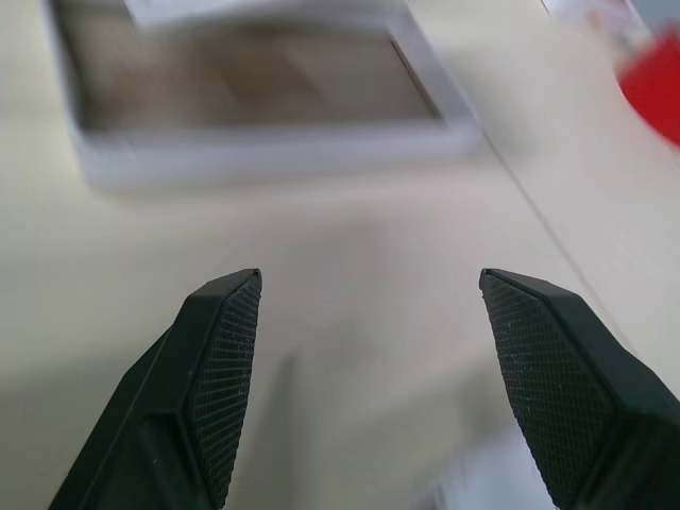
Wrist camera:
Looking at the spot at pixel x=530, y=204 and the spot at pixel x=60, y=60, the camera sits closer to the spot at pixel x=60, y=60.
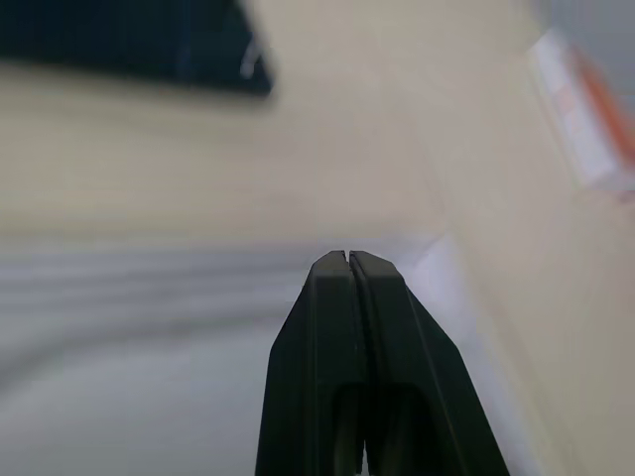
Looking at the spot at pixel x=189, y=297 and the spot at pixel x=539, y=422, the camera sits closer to the spot at pixel x=189, y=297.
